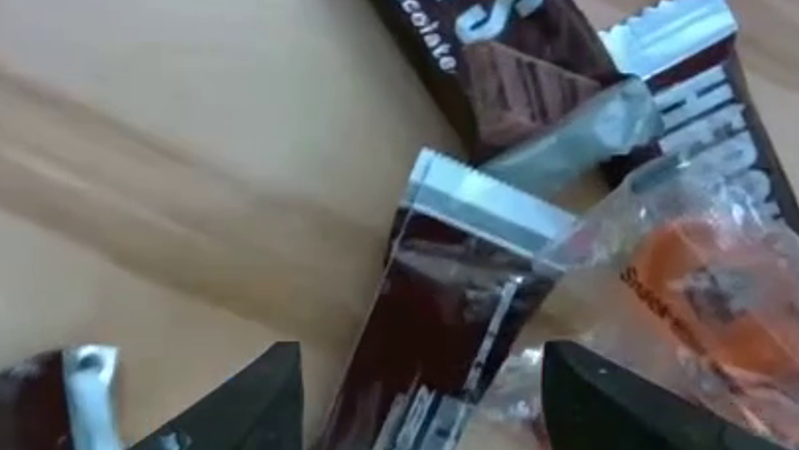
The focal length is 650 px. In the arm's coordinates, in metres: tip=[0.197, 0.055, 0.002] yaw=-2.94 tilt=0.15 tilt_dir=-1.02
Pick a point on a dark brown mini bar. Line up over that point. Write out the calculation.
Dark brown mini bar: pixel (431, 360)
Going straight down, the gripper lands at: (440, 368)
Gap right in the image ≈ -0.001 m
Gap up in the image ≈ 0.002 m
Image right, in the arm's axes = (cos(yaw), sin(yaw)) = (cos(-2.94), sin(-2.94)) = (-0.980, -0.200)
Image up, in the arm's axes = (-sin(yaw), cos(yaw)) = (0.200, -0.980)
Move = gap right · image right + gap up · image up = -0.001 · (-0.980, -0.200) + 0.002 · (0.200, -0.980) = (0.001, -0.002) m
Target = tip + move = (0.197, 0.055) + (0.001, -0.002) = (0.198, 0.053) m
Distance to move = √(0.001² + (-0.002)²) = 0.002 m
Lined up before moving (within 0.02 m)? 0.002 < 0.02, so yes
